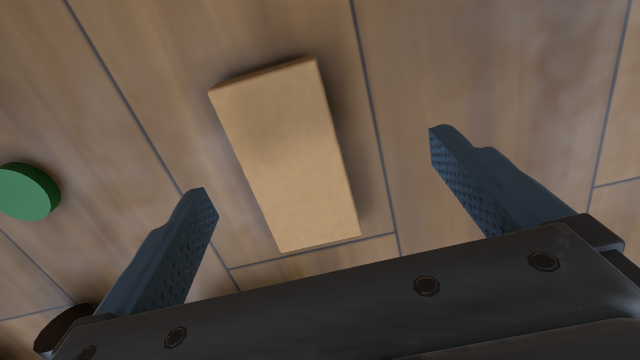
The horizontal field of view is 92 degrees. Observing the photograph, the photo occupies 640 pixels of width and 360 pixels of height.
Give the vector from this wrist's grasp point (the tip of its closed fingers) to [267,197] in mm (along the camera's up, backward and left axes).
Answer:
(-13, -43, 32)

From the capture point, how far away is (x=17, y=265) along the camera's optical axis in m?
0.244

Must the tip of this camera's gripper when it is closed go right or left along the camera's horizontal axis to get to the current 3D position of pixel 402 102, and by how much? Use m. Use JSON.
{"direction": "right", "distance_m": 0.051}

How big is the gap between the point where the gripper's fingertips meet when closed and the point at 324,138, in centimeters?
3.2

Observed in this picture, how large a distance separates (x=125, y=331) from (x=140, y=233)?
0.188 metres

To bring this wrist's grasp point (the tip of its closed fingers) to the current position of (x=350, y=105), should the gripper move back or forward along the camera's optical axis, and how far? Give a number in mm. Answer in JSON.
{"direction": "forward", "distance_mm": 33}

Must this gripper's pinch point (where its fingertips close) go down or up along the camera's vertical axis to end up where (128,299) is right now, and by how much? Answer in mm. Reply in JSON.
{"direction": "down", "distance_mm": 39}

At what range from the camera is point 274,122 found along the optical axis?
6.73 inches

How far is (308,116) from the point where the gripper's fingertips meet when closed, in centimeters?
3.7

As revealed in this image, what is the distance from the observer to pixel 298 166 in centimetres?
18.5

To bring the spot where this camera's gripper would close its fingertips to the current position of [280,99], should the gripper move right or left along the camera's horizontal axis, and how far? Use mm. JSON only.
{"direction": "left", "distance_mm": 19}

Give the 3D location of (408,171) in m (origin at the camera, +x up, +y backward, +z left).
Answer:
(0.006, -0.209, -0.060)

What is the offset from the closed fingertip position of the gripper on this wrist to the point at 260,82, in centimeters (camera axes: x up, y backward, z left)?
(4.8, -0.7, 2.9)

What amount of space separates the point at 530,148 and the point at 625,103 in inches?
2.24

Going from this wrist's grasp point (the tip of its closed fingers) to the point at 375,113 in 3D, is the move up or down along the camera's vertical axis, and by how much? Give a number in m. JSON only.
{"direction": "up", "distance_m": 0.038}

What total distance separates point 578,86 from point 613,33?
29mm

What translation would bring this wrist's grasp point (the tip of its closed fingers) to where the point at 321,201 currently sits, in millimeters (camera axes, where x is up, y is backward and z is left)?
(-16, -46, -3)

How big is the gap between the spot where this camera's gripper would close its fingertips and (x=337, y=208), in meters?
0.055

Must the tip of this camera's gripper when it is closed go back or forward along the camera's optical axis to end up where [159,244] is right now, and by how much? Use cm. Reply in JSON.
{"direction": "back", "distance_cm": 3.6}

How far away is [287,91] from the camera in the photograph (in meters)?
0.163
